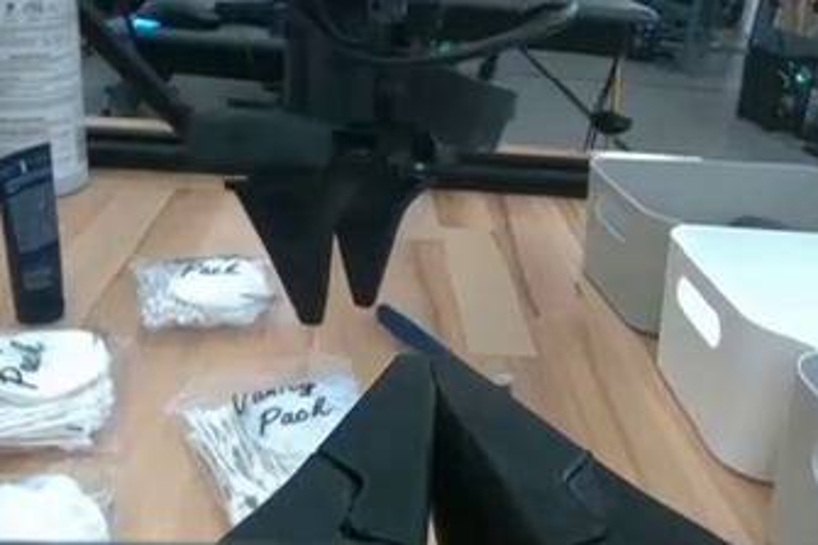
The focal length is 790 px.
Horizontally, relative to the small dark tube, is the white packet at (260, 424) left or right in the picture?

Right

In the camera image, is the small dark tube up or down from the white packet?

Up

